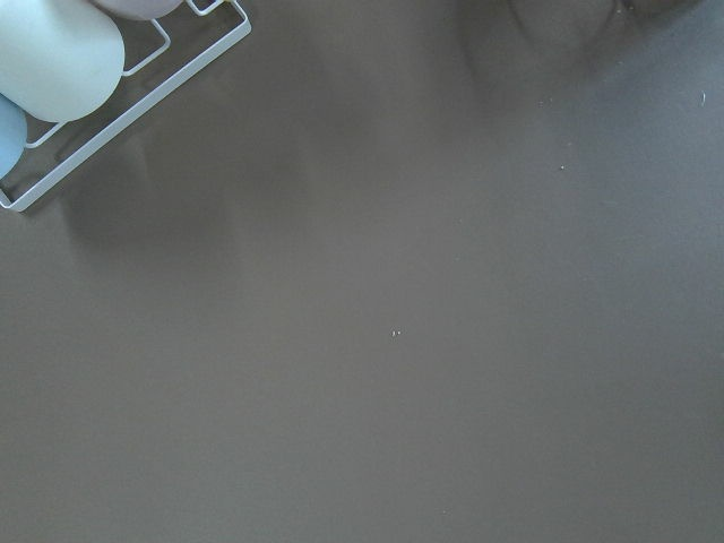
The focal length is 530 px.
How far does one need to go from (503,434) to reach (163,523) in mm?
251

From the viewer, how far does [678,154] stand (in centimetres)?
39.2

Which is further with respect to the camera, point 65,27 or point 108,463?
point 108,463

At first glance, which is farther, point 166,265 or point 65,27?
point 166,265

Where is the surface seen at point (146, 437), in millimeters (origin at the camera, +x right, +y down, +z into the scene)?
(-155, 117, 378)

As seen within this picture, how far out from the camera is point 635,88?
1.300 feet

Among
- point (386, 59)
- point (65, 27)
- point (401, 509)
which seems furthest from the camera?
point (386, 59)

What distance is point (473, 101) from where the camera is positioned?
1.298 feet

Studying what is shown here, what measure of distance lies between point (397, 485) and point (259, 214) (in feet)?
0.723

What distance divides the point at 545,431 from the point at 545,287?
0.339 feet

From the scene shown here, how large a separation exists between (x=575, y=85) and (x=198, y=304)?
32.5cm

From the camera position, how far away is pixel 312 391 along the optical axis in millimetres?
380

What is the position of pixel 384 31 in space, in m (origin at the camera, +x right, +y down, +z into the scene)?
(0.016, -0.185, 0.400)

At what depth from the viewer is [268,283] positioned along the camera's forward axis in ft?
1.266

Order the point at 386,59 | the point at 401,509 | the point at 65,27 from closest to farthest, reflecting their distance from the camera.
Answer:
the point at 65,27 → the point at 401,509 → the point at 386,59

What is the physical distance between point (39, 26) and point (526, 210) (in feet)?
1.053

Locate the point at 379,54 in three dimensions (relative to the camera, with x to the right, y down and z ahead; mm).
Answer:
(13, -166, 398)

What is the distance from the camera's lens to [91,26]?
0.288m

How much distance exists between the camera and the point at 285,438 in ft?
1.239

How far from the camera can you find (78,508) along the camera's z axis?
0.374 meters

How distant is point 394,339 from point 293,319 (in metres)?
0.075

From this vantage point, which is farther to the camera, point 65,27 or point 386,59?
point 386,59

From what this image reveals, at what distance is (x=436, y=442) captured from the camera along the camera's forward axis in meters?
0.377
